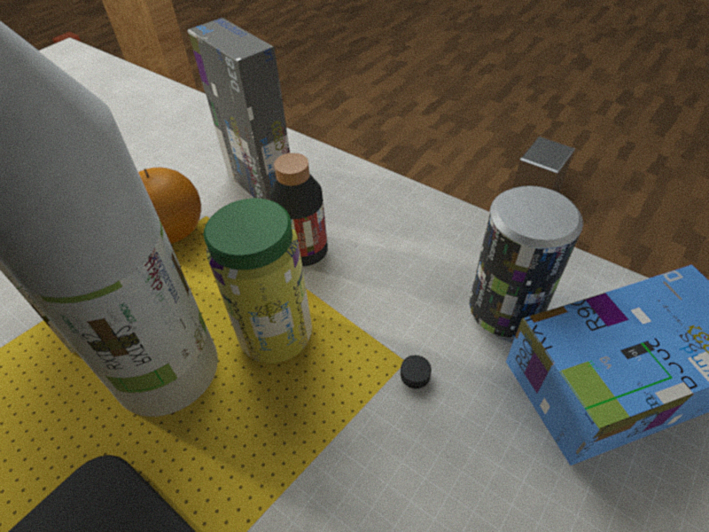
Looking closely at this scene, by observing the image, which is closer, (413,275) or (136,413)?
(136,413)

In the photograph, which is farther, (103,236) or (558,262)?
(558,262)

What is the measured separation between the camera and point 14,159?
22.1cm

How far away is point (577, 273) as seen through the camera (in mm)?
482

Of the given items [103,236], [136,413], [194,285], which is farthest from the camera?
[194,285]

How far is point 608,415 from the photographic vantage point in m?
0.32

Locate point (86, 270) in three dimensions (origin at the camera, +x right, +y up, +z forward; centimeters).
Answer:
(-14.7, -0.3, 27.1)

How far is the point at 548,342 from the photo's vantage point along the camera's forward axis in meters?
0.36

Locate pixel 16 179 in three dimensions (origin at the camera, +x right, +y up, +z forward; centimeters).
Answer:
(-15.3, 3.9, 22.4)

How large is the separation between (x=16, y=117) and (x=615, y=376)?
1.230 ft

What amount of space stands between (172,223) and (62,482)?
0.24 m

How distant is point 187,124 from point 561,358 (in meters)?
0.56

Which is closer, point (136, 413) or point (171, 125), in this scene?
point (136, 413)

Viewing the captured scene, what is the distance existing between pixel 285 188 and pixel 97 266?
0.640 feet

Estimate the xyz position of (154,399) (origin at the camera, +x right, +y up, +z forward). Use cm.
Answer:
(-15.2, -10.2, 37.8)

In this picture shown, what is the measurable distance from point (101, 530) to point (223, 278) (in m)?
0.19

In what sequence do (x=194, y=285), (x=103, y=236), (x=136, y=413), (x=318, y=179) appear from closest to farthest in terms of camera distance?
(x=103, y=236) → (x=136, y=413) → (x=194, y=285) → (x=318, y=179)

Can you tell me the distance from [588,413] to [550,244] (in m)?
0.11

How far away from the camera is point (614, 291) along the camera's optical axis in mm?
385

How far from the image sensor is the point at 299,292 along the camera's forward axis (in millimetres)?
382

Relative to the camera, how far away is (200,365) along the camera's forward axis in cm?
39.2

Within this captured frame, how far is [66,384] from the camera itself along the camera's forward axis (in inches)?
16.48

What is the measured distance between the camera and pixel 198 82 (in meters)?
2.64
